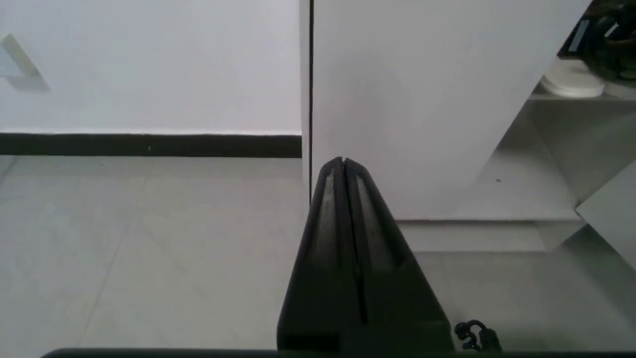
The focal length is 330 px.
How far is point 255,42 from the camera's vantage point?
50.0 centimetres

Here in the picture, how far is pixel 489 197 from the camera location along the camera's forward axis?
0.49 m

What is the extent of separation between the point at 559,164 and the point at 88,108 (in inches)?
32.47

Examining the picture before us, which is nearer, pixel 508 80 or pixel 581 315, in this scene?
pixel 508 80

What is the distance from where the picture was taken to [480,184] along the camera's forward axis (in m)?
0.50

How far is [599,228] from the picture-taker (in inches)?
17.60

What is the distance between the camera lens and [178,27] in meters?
0.48

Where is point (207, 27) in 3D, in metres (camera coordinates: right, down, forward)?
(-0.162, -0.234, 0.484)

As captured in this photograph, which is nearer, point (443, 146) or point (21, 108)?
point (443, 146)

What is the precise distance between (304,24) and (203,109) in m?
0.40

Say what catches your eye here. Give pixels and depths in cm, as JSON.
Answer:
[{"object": "grey floor", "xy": [149, 248], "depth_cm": 56.2}]

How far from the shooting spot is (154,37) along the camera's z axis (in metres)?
0.49

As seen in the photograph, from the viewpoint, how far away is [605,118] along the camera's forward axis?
43.1 centimetres

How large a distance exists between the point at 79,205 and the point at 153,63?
31.1cm

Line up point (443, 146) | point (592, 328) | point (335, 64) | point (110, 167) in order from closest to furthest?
1. point (335, 64)
2. point (443, 146)
3. point (592, 328)
4. point (110, 167)

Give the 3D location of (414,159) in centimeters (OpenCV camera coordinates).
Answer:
(11.7, -2.7, 37.5)

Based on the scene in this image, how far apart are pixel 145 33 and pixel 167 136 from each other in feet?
0.66

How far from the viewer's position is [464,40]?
263 millimetres
